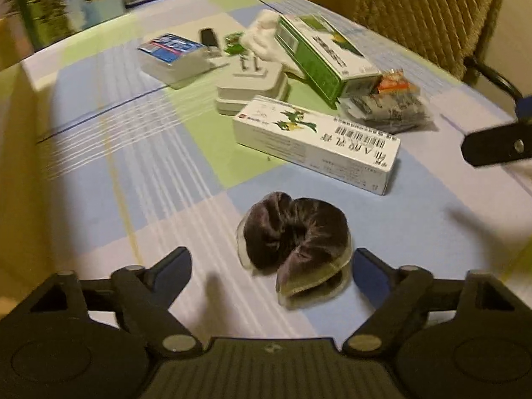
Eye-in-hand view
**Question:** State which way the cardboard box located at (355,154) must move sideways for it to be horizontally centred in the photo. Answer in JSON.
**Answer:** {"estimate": "left"}

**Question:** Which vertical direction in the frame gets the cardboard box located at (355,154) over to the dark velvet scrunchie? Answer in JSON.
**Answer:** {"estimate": "down"}

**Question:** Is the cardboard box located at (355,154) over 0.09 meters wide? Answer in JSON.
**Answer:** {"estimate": false}

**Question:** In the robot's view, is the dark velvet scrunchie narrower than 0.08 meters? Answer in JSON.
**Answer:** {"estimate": true}

